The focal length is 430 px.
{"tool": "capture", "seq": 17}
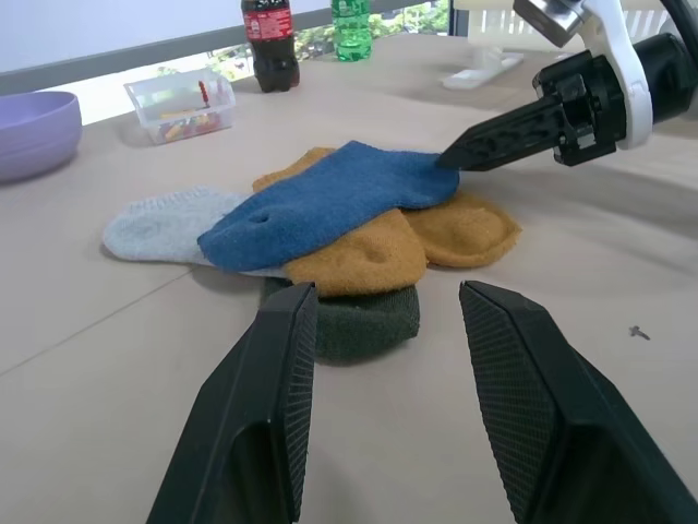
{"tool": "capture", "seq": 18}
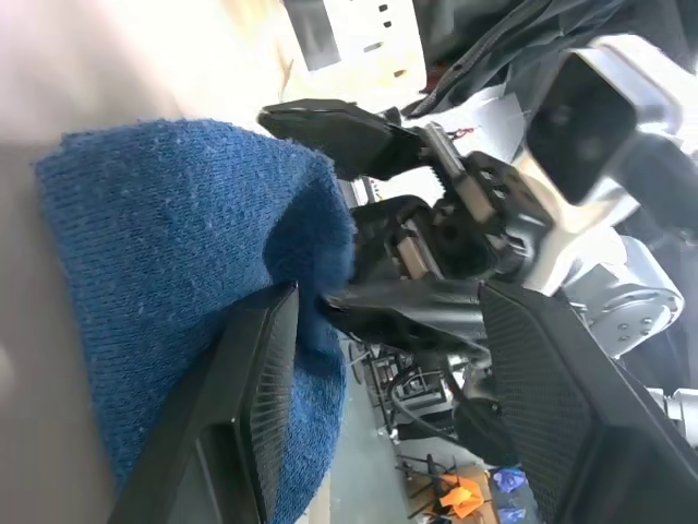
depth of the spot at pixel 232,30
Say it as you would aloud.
ten inches
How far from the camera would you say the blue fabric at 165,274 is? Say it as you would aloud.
three inches
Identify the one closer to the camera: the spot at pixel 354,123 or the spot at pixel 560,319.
the spot at pixel 560,319
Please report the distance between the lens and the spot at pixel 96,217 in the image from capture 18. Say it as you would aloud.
three inches
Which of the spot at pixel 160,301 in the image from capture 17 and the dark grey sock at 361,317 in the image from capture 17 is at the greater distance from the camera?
the spot at pixel 160,301 in the image from capture 17
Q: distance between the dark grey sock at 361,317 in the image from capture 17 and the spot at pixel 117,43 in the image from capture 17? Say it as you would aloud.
twenty-six inches
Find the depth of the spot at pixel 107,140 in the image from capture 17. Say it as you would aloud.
eighteen inches
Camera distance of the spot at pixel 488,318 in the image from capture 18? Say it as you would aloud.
four inches
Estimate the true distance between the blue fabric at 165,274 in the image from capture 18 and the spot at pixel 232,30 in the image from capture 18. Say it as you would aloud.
nine inches
